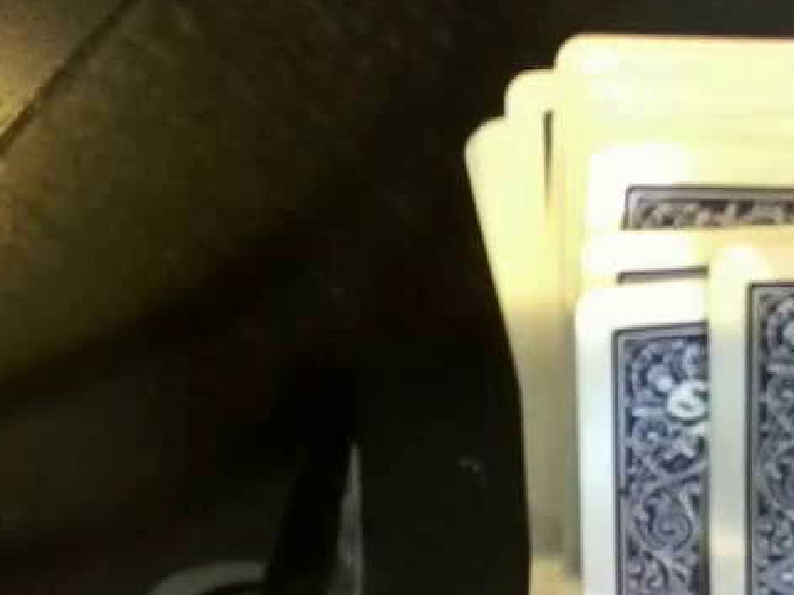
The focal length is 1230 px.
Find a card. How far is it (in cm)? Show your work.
Pixel: (639, 322)
Endpoints: (581, 526), (704, 524)
Size in the image = √((704 - 581)² + (526 - 524)²) = 123 px
Actual size ≈ 1.5 cm
Depth = focal length · actual size / size in the image = 1230 · 1.5 / 123 = 15.0 cm
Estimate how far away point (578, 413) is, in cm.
14.5
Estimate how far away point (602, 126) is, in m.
0.139
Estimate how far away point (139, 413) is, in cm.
15.9
